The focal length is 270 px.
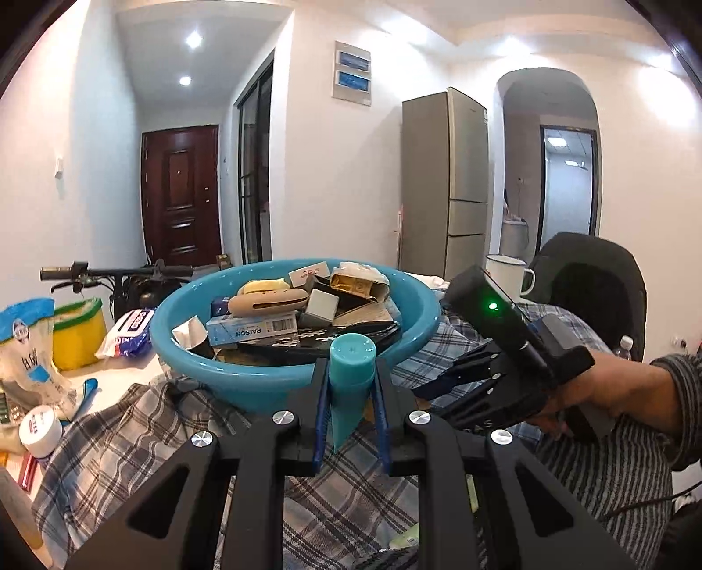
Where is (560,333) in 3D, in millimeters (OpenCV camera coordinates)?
(164, 29, 162)

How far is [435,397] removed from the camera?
250mm

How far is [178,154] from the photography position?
2.874m

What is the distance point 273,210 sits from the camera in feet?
5.489

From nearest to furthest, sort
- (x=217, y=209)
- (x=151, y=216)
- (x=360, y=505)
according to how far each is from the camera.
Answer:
(x=360, y=505) < (x=151, y=216) < (x=217, y=209)

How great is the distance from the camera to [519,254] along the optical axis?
8.845 feet

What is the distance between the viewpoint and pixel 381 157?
5.759 ft

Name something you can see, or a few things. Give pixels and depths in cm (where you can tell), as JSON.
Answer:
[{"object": "blue basin", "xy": [281, 377], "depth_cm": 16.7}, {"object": "white jar", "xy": [40, 432]}, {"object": "teal tube", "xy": [351, 377], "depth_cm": 10.0}, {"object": "yellow tub", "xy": [77, 333]}, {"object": "white mug", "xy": [509, 274], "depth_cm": 52.2}]

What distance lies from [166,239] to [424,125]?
3.572 m

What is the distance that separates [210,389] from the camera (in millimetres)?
256

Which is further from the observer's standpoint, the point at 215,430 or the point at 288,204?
the point at 288,204

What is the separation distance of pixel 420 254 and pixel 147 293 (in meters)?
1.750

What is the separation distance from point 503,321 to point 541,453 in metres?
0.146

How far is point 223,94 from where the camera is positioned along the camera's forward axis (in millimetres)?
2460

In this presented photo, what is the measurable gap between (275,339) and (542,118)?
12.471 ft

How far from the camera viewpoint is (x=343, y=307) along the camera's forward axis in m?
0.285

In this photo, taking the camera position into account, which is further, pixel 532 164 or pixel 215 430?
pixel 532 164

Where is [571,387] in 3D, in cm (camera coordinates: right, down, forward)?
(15.5, 6.4, 13.4)
